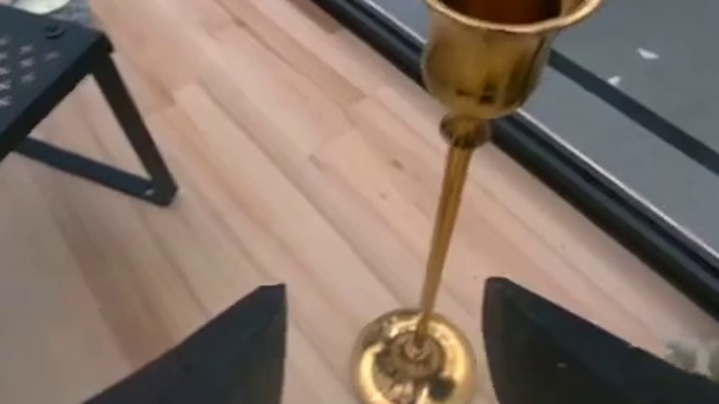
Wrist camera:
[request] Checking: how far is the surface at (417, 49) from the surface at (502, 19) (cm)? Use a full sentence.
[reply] The surface at (417, 49) and the surface at (502, 19) are 33.2 cm apart.
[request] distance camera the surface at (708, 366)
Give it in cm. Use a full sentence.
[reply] The range from the camera to the surface at (708, 366) is 17.3 cm.
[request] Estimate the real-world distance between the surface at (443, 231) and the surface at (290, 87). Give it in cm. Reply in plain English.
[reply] Straight-line distance, the surface at (443, 231) to the surface at (290, 87): 28.6 cm.
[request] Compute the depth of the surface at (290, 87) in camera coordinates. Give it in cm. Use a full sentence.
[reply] The surface at (290, 87) sits 42.3 cm from the camera.
